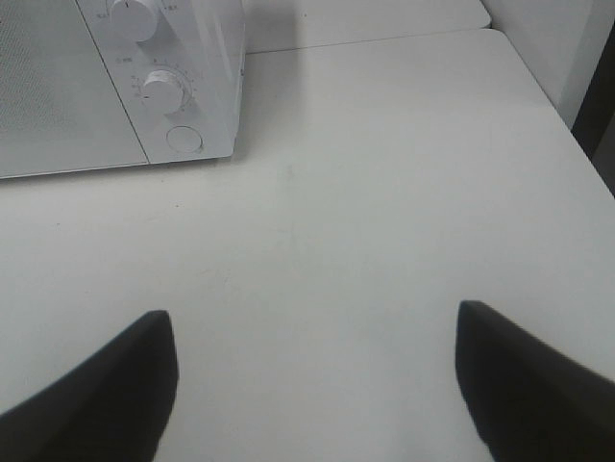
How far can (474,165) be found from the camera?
1.682 ft

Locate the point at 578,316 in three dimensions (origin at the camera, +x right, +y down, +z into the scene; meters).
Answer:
(0.217, 0.082, 0.389)

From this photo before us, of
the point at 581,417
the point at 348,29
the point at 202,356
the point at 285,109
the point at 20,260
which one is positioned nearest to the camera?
the point at 581,417

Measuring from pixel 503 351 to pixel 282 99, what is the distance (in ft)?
1.79

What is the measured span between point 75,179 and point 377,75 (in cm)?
38.5

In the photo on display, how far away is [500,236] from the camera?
17.64 inches

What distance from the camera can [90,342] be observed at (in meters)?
0.39

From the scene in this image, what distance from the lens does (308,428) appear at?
0.34 m

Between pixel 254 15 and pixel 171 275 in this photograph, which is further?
pixel 254 15

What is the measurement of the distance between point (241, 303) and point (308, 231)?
0.318 ft

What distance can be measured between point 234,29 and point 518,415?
0.57 metres

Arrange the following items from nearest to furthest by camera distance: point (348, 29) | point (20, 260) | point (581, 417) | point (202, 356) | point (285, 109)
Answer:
point (581, 417) → point (202, 356) → point (20, 260) → point (285, 109) → point (348, 29)

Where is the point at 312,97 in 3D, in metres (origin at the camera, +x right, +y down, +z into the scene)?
(0.006, -0.146, 0.605)

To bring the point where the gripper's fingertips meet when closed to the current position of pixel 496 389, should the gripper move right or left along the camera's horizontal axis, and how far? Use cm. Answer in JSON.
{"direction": "right", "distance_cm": 3.8}

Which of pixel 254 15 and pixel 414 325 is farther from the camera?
pixel 254 15

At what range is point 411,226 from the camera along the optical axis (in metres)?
0.46

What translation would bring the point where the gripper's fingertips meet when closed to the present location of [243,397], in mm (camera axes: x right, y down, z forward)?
(-48, 105, 237)

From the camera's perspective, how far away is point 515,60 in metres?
0.64

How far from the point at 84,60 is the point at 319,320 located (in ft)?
1.01

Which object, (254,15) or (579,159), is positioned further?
(254,15)

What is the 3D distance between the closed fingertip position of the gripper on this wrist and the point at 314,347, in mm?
273

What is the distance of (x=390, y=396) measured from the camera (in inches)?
13.93

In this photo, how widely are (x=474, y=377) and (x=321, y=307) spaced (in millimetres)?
302

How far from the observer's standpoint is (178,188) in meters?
0.51

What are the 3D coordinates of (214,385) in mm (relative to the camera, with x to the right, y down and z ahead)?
(-71, 129, 365)

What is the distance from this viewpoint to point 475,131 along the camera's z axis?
0.55 meters

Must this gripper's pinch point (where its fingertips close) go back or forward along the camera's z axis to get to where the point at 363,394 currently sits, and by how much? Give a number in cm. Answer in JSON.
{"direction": "forward", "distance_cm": 23.5}
